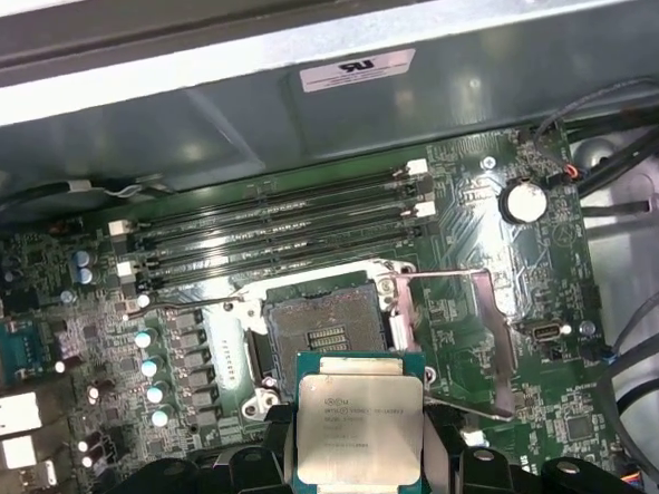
Q1. I'd like to know the distance between the surface at 220,420 and the cpu near 359,427.
A1. The actual distance between the surface at 220,420 and the cpu near 359,427 is close to 4.7 inches.

Q2. I'd like to know the distance between the motherboard near 502,270 and the surface at 459,434.
A2. The actual distance between the motherboard near 502,270 and the surface at 459,434 is close to 5.1 inches.

Q3. I'd like to know the distance between the surface at 210,408 and the socket near 326,331.
A3. The actual distance between the surface at 210,408 and the socket near 326,331 is close to 2.9 inches.

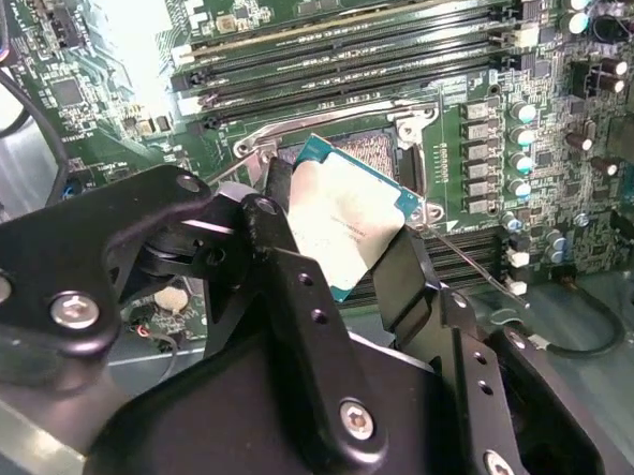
Q4. I'd like to know the distance between the cpu near 348,217 and the surface at 516,250.
A4. The actual distance between the cpu near 348,217 and the surface at 516,250 is close to 5.1 inches.

Q5. I'd like to know the distance between the surface at 324,107 and the surface at 377,438.
A5. The actual distance between the surface at 324,107 and the surface at 377,438 is close to 6.9 inches.

Q6. I'd like to know the distance between the surface at 217,68 and the surface at 532,381.
A6. The actual distance between the surface at 217,68 and the surface at 532,381 is close to 6.9 inches.

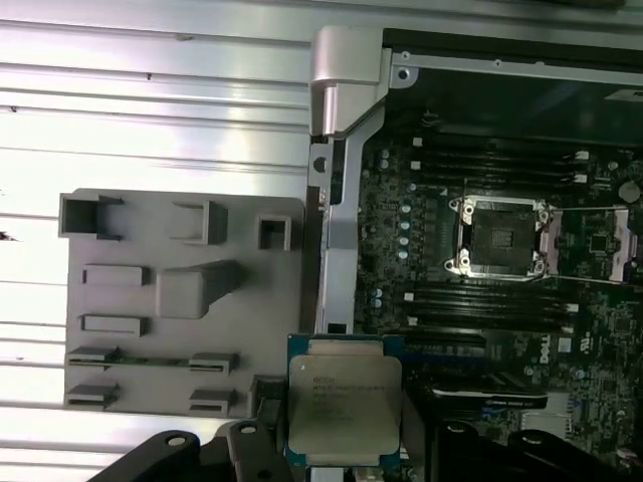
Q7. I'd like to know the distance between the surface at 195,207 and the cpu near 342,397.
A7. The actual distance between the surface at 195,207 and the cpu near 342,397 is close to 10.0 inches.

Q8. I'd like to know the distance between the surface at 267,75 and the surface at 494,205.
A8. The actual distance between the surface at 267,75 and the surface at 494,205 is close to 9.6 inches.

Q9. I'd like to know the distance between the surface at 143,243 and the surface at 555,30.
A9. The actual distance between the surface at 143,243 and the surface at 555,30 is close to 17.3 inches.

